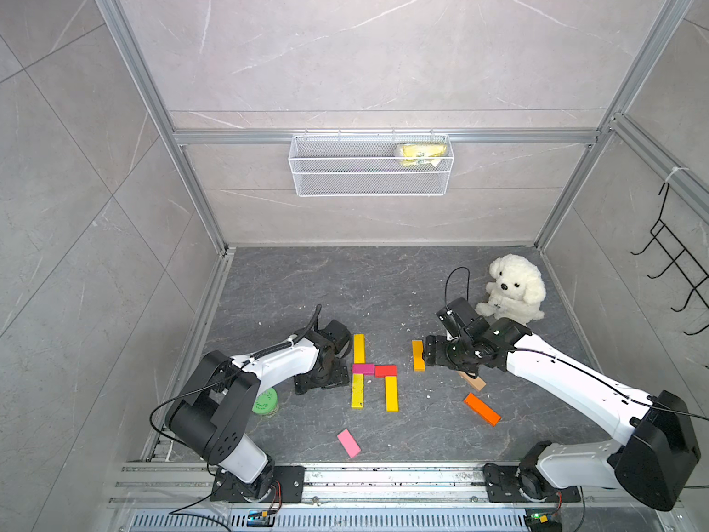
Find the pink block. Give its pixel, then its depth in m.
(344, 437), 0.809 m
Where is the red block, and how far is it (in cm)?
(381, 371), 91.9 cm
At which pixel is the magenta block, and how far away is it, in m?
(368, 368), 0.926 m
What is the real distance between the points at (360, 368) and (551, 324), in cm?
59.9
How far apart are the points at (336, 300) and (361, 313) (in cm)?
9.6
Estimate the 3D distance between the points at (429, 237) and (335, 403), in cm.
68.8
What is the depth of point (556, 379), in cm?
49.5
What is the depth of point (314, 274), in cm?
115.0
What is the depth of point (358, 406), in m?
0.857
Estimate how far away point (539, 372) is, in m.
0.515
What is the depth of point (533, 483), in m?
0.649
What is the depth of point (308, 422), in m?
0.842
